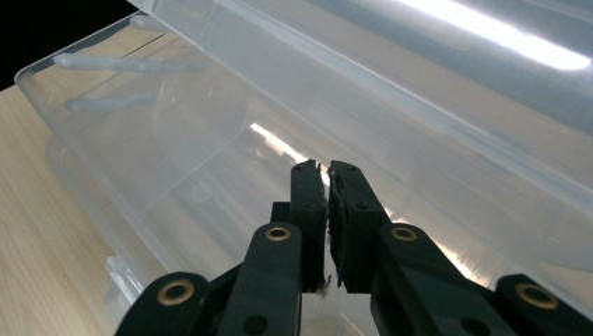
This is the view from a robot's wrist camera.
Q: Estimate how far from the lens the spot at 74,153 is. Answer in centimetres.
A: about 35.7 centimetres
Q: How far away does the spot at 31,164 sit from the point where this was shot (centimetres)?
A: about 35.0 centimetres
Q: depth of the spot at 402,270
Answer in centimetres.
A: about 6.1 centimetres
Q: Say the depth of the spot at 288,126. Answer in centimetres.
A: about 36.6 centimetres
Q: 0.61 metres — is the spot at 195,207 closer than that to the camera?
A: yes
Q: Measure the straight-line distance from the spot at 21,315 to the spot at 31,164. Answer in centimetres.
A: about 17.3 centimetres
